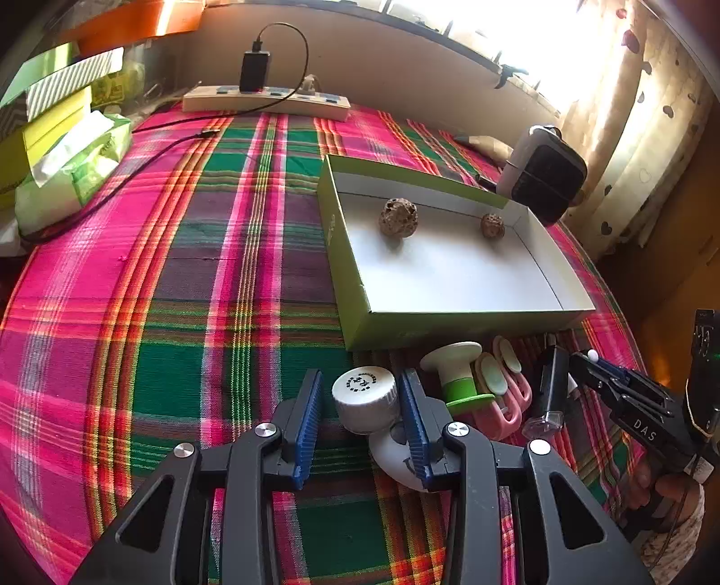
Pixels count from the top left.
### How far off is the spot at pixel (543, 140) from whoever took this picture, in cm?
25 cm

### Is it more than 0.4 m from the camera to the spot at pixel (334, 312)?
no

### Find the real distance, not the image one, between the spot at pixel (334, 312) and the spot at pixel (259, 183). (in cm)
13 cm

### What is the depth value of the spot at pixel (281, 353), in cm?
13 cm

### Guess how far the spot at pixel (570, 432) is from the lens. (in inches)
6 in

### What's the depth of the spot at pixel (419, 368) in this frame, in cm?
15 cm

